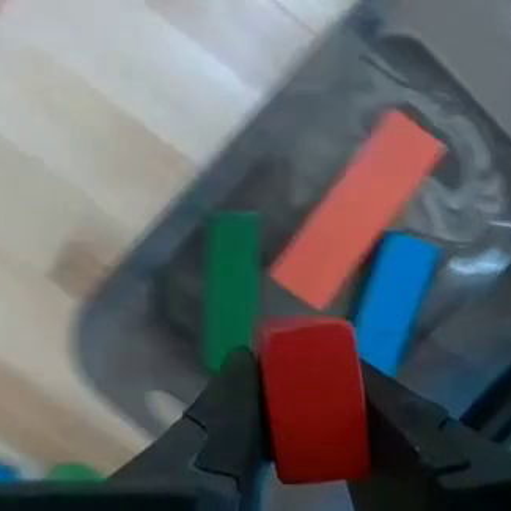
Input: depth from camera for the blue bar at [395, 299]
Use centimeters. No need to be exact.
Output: About 23 centimeters.
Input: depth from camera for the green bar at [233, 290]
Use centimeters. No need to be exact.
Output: About 23 centimeters.
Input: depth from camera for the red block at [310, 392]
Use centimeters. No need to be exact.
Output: About 8 centimeters.
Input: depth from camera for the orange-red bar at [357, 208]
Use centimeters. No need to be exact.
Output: About 22 centimeters.
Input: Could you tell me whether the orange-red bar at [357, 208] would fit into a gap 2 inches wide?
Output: yes
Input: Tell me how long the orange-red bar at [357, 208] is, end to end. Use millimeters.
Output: Maybe 90 millimeters.
